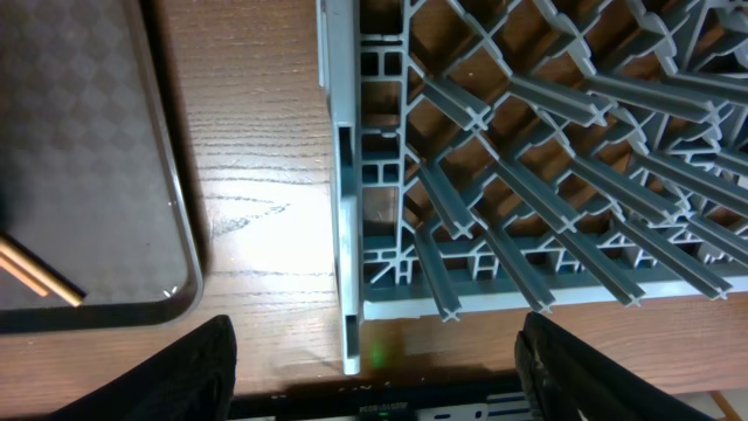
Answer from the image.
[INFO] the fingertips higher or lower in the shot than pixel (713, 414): Higher.
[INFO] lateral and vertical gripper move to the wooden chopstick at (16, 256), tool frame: Left 10 in and down 3 in.
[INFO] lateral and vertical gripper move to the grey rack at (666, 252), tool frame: Right 8 in and down 2 in.
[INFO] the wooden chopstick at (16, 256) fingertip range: 12 in.
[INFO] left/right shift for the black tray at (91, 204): Left 7 in.
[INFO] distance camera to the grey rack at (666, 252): 10 in.
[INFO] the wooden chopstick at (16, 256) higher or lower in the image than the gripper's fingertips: Higher.
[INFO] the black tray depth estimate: 10 in.
